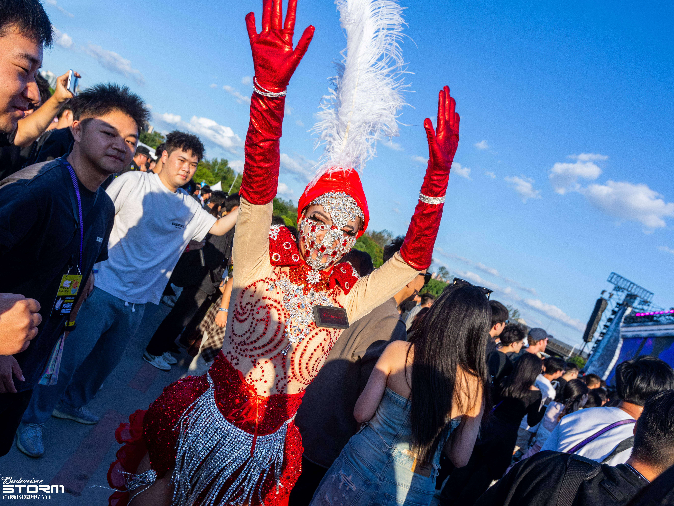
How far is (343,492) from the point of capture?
6.63 ft

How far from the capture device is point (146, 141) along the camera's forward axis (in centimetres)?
6381

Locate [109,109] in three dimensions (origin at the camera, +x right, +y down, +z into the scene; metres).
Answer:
(-1.32, -0.83, 2.30)

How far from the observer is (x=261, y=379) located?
1.74 metres

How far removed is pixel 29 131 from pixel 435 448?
11.2ft

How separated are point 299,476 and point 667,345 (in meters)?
21.6

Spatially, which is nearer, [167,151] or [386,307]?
[386,307]

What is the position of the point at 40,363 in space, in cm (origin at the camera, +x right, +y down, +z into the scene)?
(-156, 58, 209)

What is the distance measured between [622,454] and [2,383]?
3.15m

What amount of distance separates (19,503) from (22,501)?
0.02 metres

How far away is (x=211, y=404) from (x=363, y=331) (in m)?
1.25

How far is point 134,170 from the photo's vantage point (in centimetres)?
360

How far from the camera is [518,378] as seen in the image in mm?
3807

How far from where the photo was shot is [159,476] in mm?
1668

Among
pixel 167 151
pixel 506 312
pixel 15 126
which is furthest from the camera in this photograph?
pixel 506 312

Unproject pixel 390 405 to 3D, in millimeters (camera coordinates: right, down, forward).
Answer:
(286, 812, 2104)

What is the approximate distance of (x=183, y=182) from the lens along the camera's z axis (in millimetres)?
3450

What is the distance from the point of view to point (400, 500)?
2.00 m

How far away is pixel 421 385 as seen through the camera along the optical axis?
2026mm

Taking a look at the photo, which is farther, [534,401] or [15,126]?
[534,401]

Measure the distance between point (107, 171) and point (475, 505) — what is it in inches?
94.0

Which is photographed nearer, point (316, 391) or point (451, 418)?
point (451, 418)

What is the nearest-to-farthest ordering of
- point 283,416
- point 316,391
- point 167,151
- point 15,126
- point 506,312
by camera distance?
point 15,126
point 283,416
point 316,391
point 167,151
point 506,312
